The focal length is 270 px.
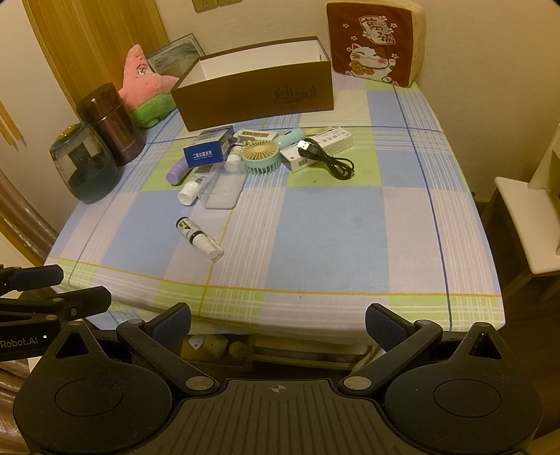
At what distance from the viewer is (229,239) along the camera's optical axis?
1.218 ft

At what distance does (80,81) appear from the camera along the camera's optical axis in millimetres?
451

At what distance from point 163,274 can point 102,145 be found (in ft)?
1.139

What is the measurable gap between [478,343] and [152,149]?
0.680 meters

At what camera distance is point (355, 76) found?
0.645 meters

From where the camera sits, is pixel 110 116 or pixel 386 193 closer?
pixel 386 193

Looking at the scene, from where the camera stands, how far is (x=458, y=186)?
36.5cm

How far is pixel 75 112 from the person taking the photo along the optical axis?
488 mm

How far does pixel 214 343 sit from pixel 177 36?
1.027 meters

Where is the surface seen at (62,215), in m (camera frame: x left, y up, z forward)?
(1.052, 0.075, 0.989)

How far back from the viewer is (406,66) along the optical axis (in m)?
0.530

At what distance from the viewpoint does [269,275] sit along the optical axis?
32.5 centimetres

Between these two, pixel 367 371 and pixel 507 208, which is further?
pixel 507 208

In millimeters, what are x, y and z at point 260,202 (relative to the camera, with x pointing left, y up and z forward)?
(29, 38, 406)

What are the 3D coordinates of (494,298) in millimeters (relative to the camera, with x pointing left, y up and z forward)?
(-267, -83, 247)

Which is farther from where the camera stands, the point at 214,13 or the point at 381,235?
the point at 214,13

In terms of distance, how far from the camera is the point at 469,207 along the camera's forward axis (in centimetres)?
33.7

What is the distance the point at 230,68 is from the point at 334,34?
12.22 inches

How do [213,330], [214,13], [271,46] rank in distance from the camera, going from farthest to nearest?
[214,13], [271,46], [213,330]

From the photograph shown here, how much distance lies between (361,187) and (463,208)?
0.165 meters

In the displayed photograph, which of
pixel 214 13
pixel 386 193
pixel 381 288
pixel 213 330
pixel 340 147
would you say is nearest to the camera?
pixel 381 288

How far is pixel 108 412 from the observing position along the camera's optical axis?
0.038 metres

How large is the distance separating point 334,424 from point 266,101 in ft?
1.900
